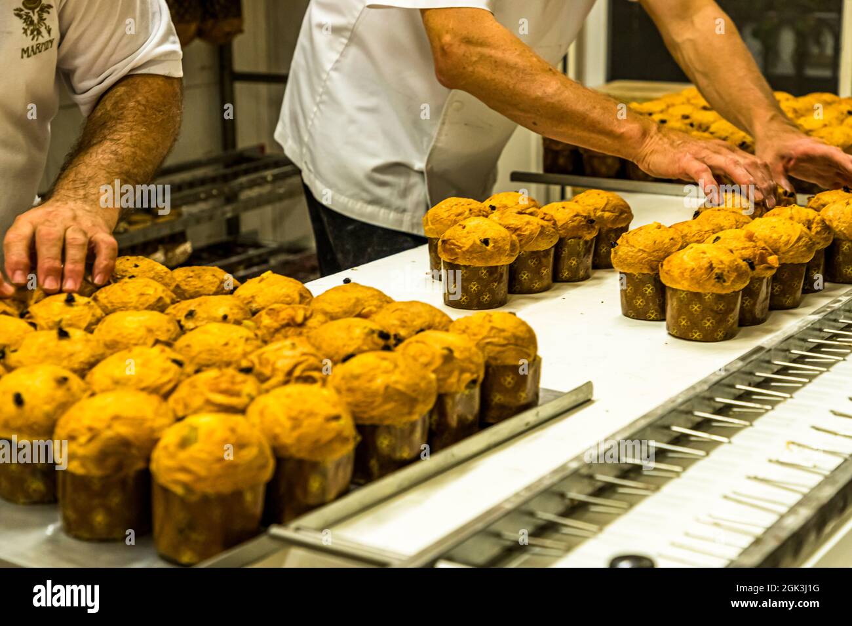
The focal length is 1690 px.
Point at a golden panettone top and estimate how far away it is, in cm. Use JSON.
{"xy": [212, 456], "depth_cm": 112.6}
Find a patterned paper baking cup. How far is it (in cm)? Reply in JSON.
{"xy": [204, 522], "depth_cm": 113.6}
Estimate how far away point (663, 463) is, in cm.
127.5
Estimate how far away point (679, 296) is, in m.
1.48
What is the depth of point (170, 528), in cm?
114.2
